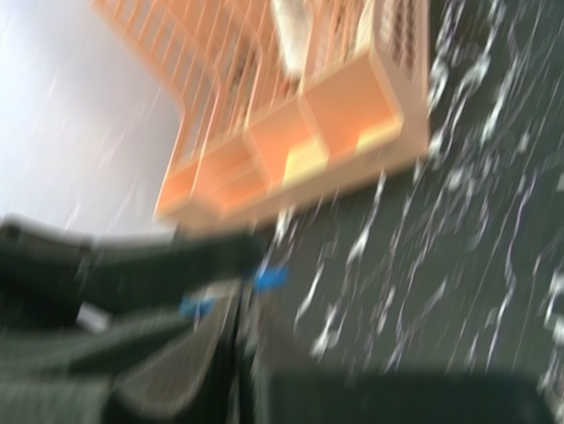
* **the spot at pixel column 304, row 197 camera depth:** 51.9cm
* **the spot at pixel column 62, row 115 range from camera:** 67.0cm
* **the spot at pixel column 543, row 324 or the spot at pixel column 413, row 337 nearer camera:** the spot at pixel column 543, row 324
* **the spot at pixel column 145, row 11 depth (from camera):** 67.4cm
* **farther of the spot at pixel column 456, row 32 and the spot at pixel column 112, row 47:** the spot at pixel column 112, row 47
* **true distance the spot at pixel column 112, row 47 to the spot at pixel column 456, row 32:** 47.1cm
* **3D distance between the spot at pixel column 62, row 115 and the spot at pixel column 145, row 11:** 18.3cm
